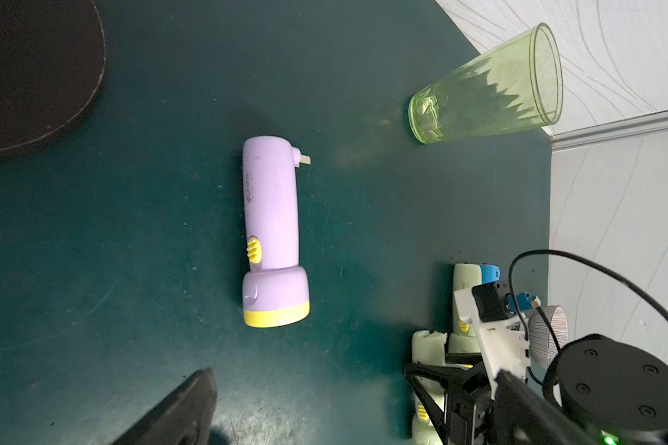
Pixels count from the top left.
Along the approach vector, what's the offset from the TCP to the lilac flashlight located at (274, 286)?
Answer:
0.091 m
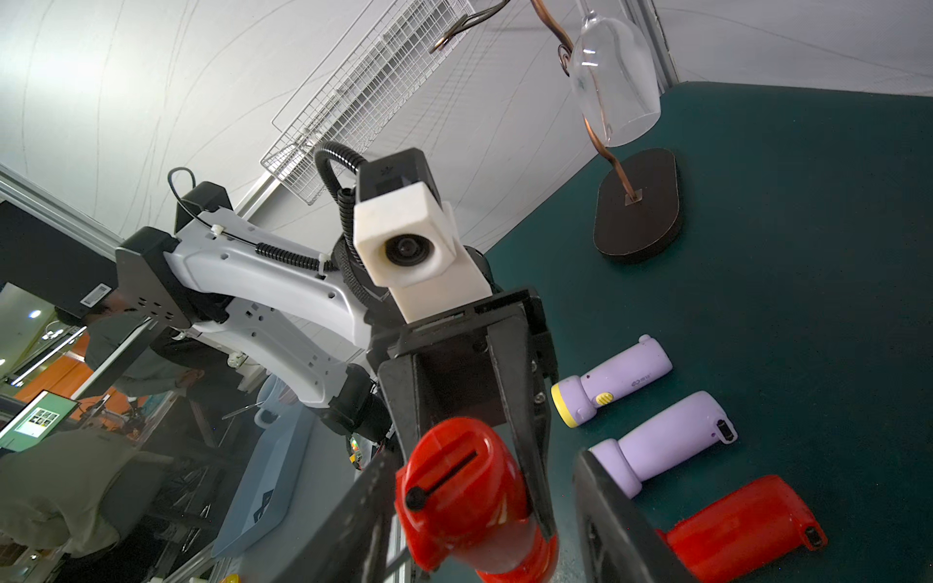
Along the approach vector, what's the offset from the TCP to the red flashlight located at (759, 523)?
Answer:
0.064 m
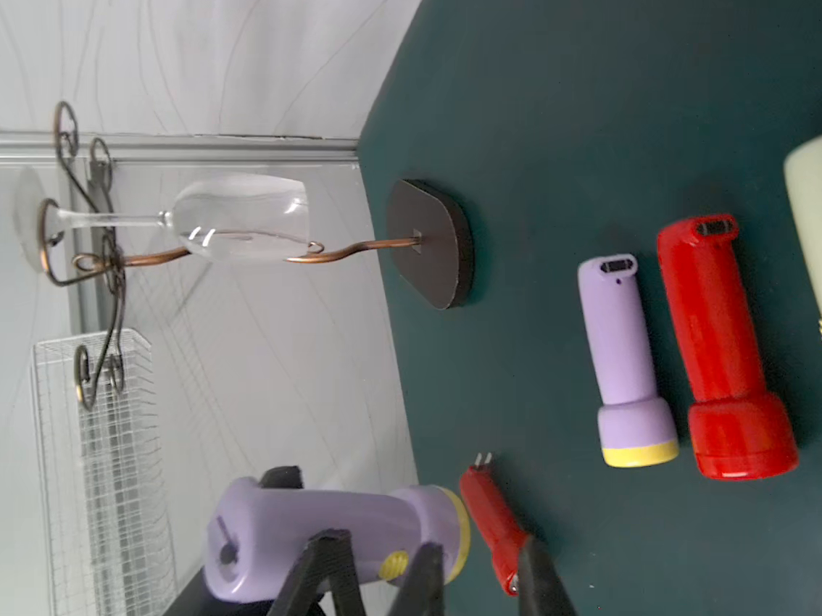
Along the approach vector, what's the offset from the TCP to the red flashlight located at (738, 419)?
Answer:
0.119 m
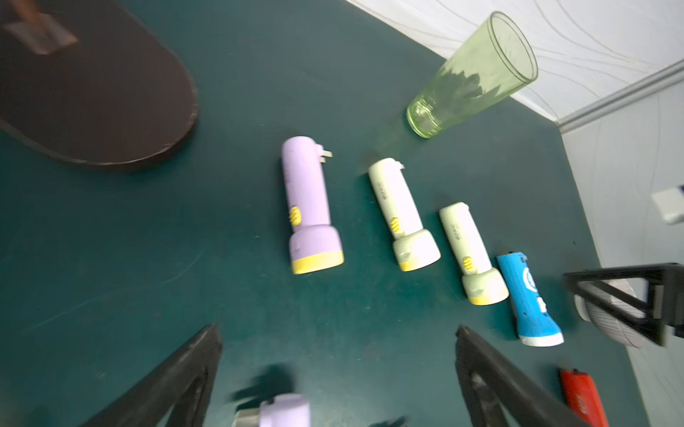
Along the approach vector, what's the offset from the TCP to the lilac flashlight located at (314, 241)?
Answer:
0.106 m
